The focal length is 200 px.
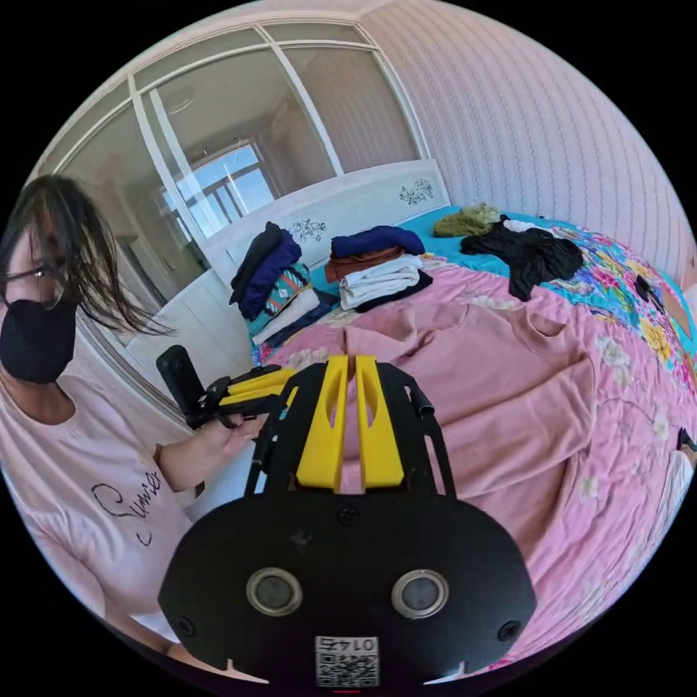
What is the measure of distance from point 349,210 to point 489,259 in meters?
0.963

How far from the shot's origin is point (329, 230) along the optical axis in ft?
3.975

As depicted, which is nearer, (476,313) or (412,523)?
(412,523)

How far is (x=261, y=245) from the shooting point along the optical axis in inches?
26.98

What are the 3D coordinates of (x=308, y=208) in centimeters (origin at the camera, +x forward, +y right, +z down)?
(108.6, -27.0, -93.2)

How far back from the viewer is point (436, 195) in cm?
141.9

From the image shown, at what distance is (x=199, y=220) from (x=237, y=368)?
1130mm

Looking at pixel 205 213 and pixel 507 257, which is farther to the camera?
pixel 205 213

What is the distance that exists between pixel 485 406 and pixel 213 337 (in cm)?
162.5

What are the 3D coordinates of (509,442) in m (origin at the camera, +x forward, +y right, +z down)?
(0.324, 0.331, 0.181)

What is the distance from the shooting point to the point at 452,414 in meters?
0.423

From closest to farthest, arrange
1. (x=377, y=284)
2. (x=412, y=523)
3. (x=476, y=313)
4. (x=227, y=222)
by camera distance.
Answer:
1. (x=412, y=523)
2. (x=476, y=313)
3. (x=377, y=284)
4. (x=227, y=222)

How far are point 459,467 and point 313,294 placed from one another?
32.83 inches

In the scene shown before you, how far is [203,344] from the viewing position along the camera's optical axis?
1287mm

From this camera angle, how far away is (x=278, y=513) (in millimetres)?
43

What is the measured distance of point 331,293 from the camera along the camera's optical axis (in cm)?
101.2

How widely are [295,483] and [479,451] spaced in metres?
0.430

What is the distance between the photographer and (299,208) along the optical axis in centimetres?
106.2

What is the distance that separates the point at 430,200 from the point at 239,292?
5.745ft

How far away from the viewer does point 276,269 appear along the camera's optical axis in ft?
2.361

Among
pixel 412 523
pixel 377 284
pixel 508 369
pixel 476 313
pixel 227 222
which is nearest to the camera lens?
pixel 412 523

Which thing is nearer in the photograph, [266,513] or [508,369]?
[266,513]

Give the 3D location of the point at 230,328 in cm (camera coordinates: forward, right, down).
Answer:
(134.0, -88.4, -19.7)
